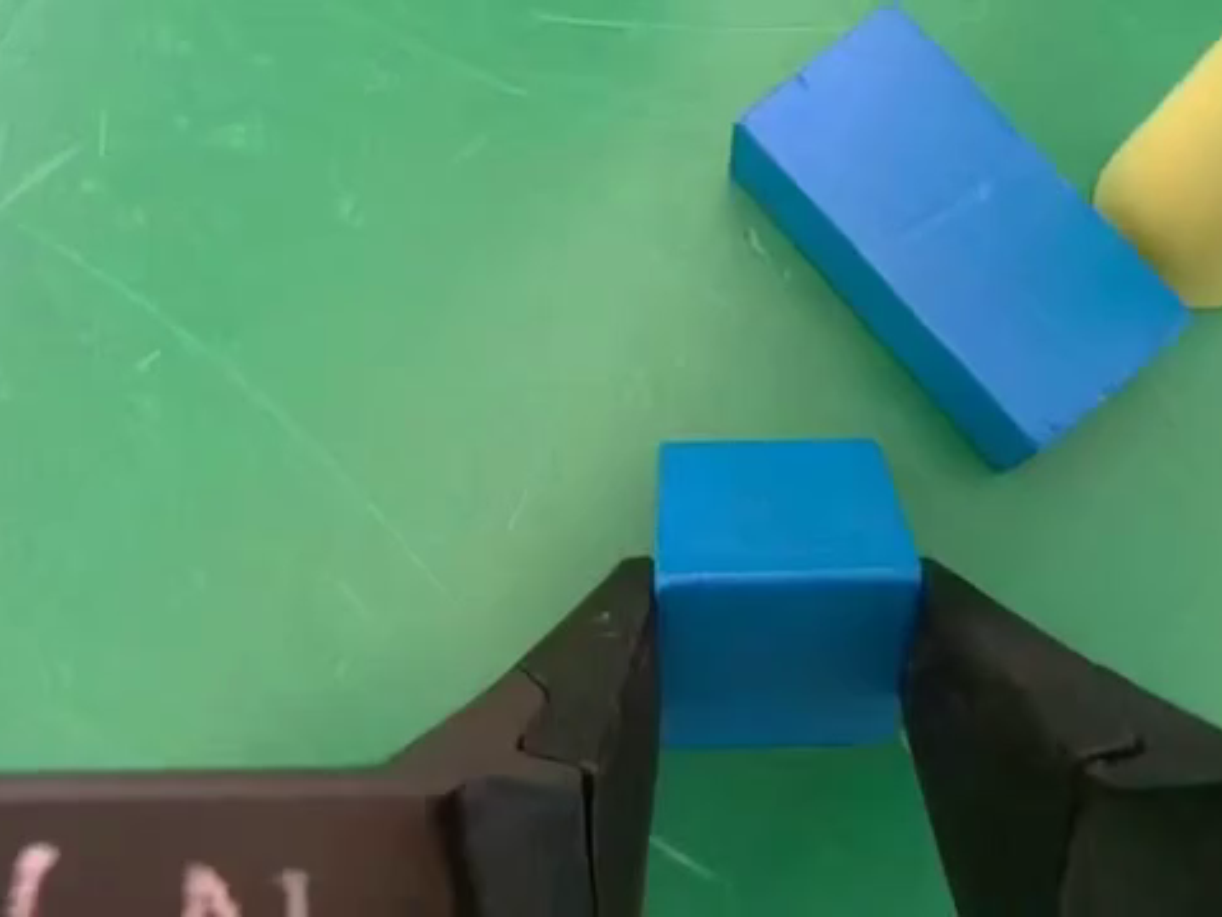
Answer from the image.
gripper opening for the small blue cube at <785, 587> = 3 cm.
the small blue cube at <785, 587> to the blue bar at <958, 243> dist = 5 cm.
